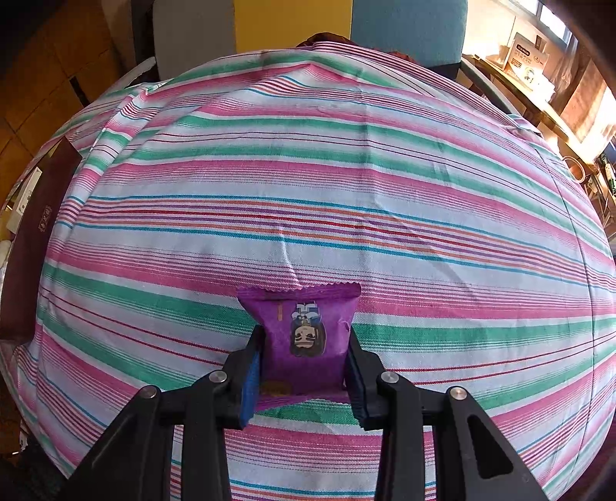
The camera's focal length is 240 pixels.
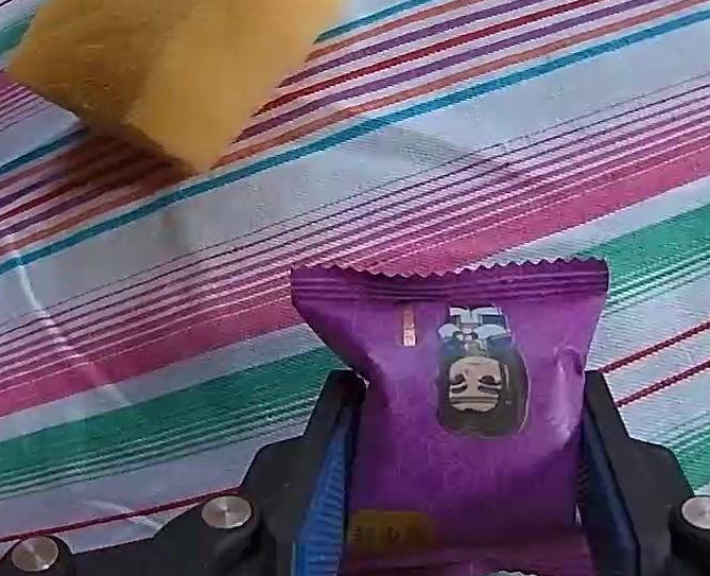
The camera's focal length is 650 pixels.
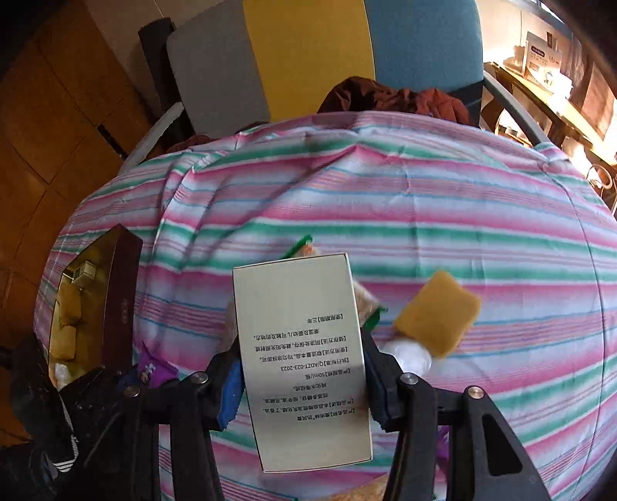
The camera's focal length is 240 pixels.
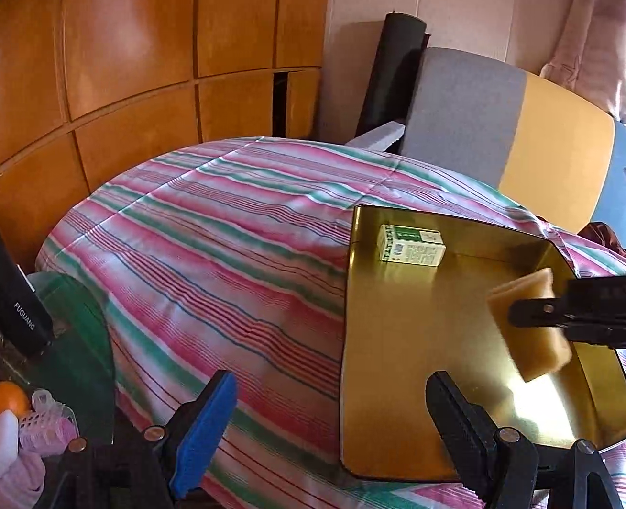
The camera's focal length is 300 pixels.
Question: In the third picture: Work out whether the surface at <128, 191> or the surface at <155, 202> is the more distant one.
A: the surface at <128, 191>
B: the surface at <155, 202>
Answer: A

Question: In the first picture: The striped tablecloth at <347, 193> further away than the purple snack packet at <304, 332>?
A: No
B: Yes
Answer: B

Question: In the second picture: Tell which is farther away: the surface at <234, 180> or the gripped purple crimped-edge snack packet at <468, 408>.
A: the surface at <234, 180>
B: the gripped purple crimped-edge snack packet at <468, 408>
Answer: A

